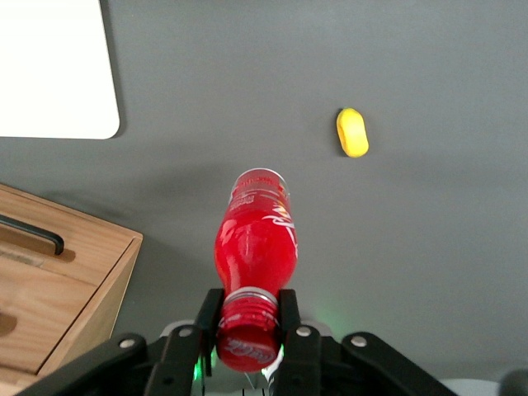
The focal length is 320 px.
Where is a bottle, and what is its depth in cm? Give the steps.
Location: (256, 243)
Edge pixels: (217, 270), (293, 270)
Span in pixels = 293 − 217 = 76 px
True span ≈ 4.0 cm
Distance = focal length × true span ÷ span in pixels = 320 × 4.0 ÷ 76 = 16.8 cm
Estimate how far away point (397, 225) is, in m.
0.649
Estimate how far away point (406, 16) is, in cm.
48.5
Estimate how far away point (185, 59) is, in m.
0.504
